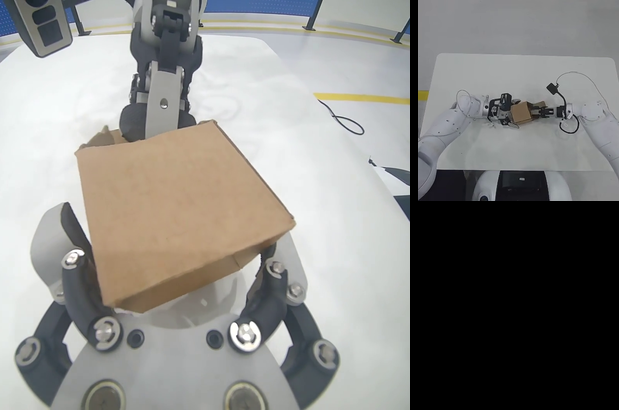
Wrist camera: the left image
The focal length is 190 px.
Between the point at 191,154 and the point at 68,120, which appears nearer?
the point at 191,154

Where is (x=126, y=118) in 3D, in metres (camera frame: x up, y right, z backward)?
(0.060, -0.054, -0.123)

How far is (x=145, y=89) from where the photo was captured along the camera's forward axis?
12.7 cm

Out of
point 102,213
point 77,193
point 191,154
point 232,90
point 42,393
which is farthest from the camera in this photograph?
point 232,90

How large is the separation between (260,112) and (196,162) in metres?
0.227

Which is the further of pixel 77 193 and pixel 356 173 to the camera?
pixel 356 173

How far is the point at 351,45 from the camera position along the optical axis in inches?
91.99

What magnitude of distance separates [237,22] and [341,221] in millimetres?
3369

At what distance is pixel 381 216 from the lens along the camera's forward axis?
0.201m

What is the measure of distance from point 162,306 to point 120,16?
3.140 meters

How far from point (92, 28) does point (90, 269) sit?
3.236m

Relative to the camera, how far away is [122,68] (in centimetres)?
30.9

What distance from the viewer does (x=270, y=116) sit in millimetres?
276

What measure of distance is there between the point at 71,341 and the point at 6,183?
0.567 ft

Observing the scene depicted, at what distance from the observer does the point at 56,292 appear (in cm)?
6.7

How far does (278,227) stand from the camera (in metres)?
0.083

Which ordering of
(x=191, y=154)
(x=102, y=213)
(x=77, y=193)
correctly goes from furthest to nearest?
(x=77, y=193) → (x=191, y=154) → (x=102, y=213)

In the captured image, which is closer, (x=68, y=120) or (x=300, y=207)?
(x=300, y=207)

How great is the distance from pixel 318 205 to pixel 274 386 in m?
0.181

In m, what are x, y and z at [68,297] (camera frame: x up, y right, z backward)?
(-0.034, -0.050, -0.060)

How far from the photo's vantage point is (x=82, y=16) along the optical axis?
1891mm

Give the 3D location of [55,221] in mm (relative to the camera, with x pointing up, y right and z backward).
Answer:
(-7, -69, -76)

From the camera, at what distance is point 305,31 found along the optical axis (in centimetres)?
249.0
